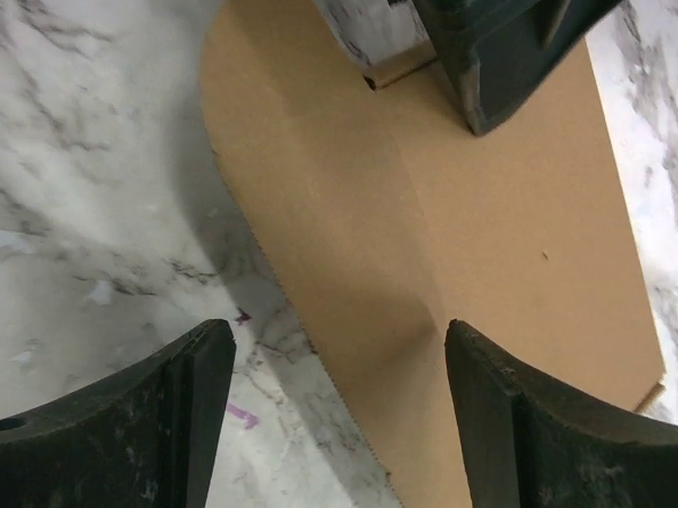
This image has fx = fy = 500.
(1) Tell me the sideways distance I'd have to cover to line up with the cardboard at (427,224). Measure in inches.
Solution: right by 1.1
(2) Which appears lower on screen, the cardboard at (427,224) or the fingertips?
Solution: the fingertips
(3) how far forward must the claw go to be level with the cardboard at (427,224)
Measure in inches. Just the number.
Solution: 0.9
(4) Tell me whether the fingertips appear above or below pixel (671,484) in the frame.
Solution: above
